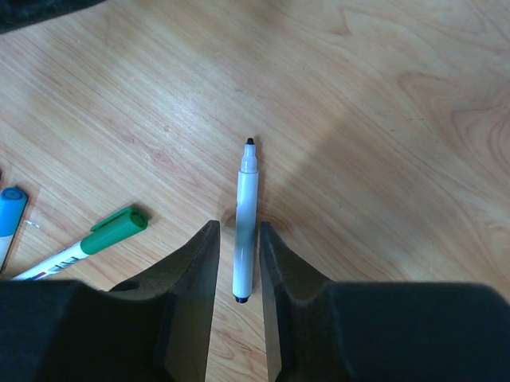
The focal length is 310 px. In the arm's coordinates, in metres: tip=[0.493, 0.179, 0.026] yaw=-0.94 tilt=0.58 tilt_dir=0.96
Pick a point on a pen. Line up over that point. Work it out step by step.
Pen: pixel (249, 173)
Spot straight below the gripper: (239, 229)
Gap right in the image ≈ 0.005 m
Gap up in the image ≈ 0.029 m
Image right, in the arm's axes = (cos(yaw), sin(yaw)) = (cos(-0.94), sin(-0.94)) = (0.590, -0.808)
Image up, in the arm's axes = (-sin(yaw), cos(yaw)) = (0.808, 0.590)
Move = gap right × image right + gap up × image up = 0.005 × (0.590, -0.808) + 0.029 × (0.808, 0.590) = (0.026, 0.013) m
New position = tip + move = (0.493, 0.179) + (0.026, 0.013) = (0.519, 0.192) m
Length of the move = √(0.026² + 0.013²) = 0.029 m
Lined up before the move (within 0.02 m)? 0.029 ≥ 0.02, so no
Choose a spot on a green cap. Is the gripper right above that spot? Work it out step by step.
Green cap: pixel (130, 220)
Spot straight below the gripper: (239, 229)
Gap right in the image ≈ -0.055 m
Gap up in the image ≈ 0.002 m
Image right, in the arm's axes = (cos(yaw), sin(yaw)) = (cos(-0.94), sin(-0.94)) = (0.590, -0.808)
Image up, in the arm's axes = (-sin(yaw), cos(yaw)) = (0.808, 0.590)
Move = gap right × image right + gap up × image up = -0.055 × (0.590, -0.808) + 0.002 × (0.808, 0.590) = (-0.031, 0.046) m
New position = tip + move = (0.493, 0.179) + (-0.031, 0.046) = (0.462, 0.225) m
Length of the move = √((-0.031)² + 0.046²) = 0.055 m
Lined up (within 0.02 m)? 0.055 ≥ 0.02, so no
